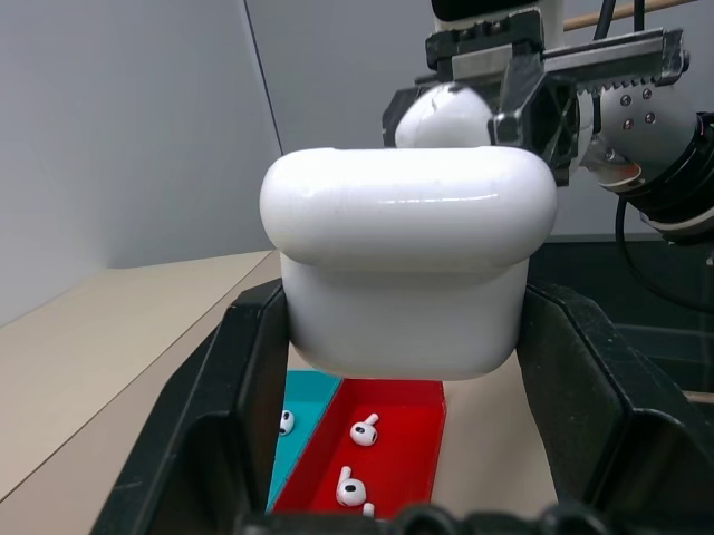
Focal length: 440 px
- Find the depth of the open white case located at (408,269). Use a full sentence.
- The estimated depth of the open white case located at (408,269) from the camera is 7.5 centimetres.
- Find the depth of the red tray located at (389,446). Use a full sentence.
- The estimated depth of the red tray located at (389,446) from the camera is 29.1 centimetres.
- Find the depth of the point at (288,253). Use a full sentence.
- The estimated depth of the point at (288,253) from the camera is 7.6 centimetres.
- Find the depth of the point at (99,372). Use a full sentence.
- The estimated depth of the point at (99,372) from the camera is 47.7 centimetres.
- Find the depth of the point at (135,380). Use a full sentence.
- The estimated depth of the point at (135,380) from the camera is 44.9 centimetres.
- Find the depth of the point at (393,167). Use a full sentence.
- The estimated depth of the point at (393,167) from the camera is 7.1 centimetres.
